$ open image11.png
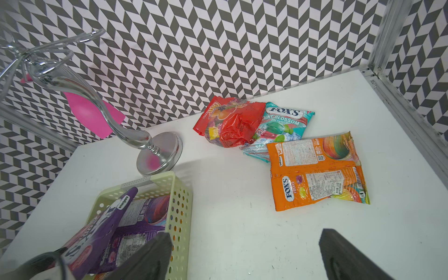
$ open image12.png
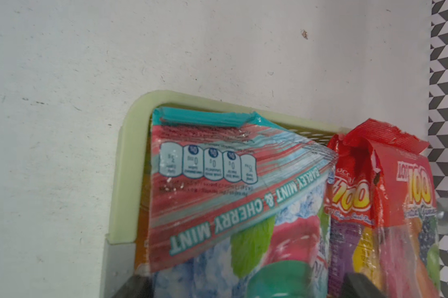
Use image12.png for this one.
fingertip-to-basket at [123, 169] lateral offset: 46 millimeters to the left.
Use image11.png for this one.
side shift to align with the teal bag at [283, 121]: 119 millimeters to the right.
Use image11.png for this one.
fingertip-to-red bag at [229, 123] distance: 310 millimeters.
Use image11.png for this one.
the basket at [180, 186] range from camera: 336 millimeters.
